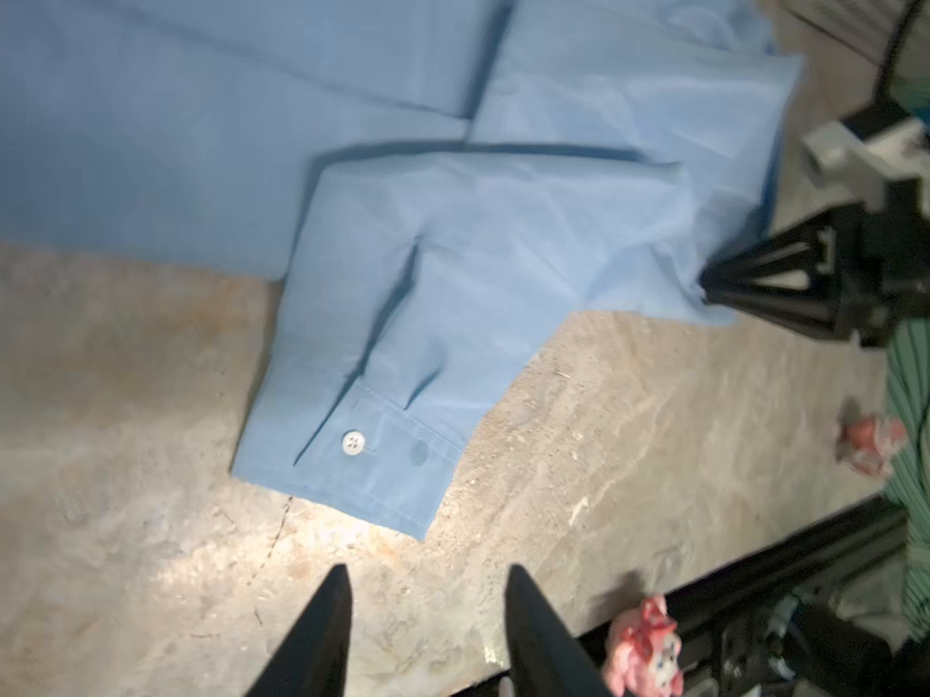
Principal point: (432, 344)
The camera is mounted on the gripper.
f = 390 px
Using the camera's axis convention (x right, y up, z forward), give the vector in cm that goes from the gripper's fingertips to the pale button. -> (-3.6, 1.2, 10.5)
